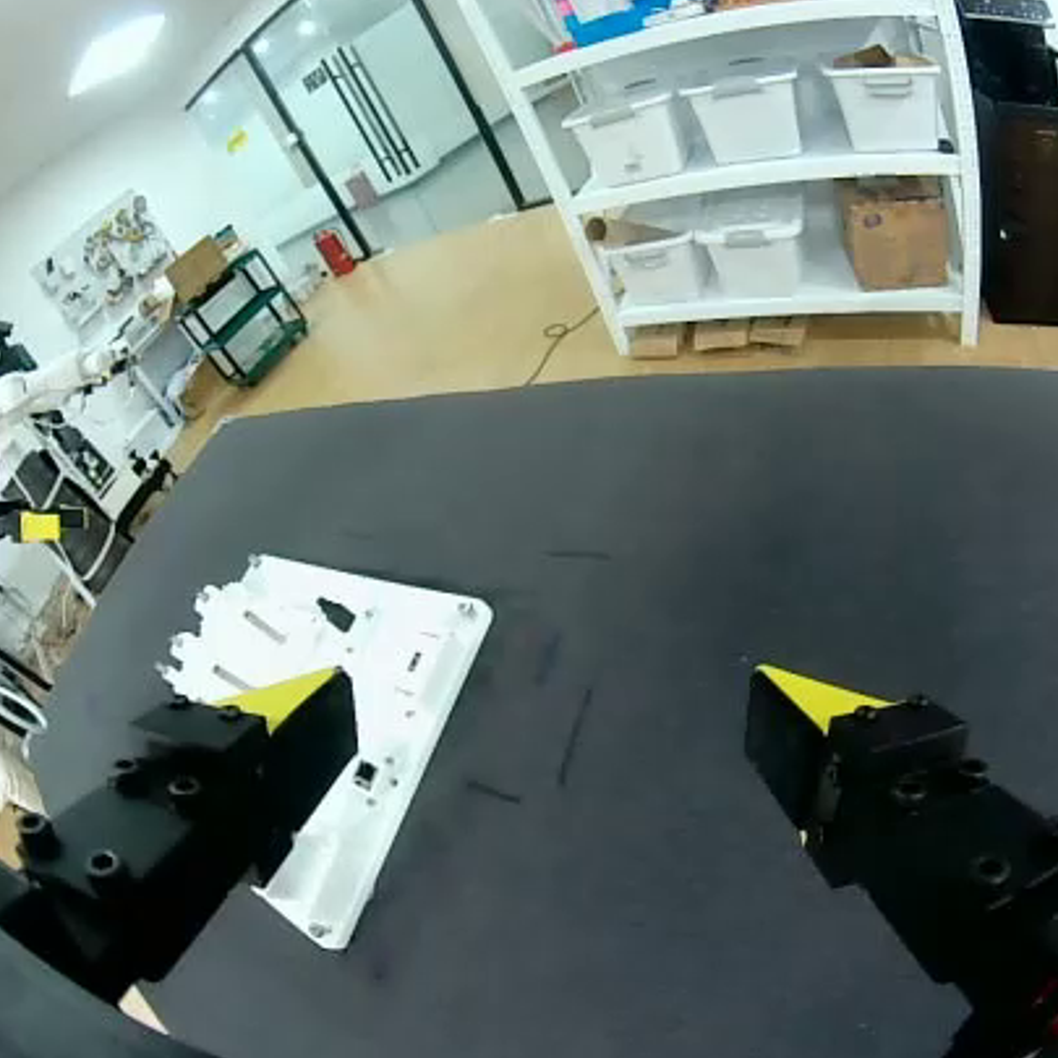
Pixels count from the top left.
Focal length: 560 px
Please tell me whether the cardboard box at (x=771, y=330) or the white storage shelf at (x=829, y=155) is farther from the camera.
The cardboard box
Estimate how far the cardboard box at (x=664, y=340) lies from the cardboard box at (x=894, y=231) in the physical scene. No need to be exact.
30 inches
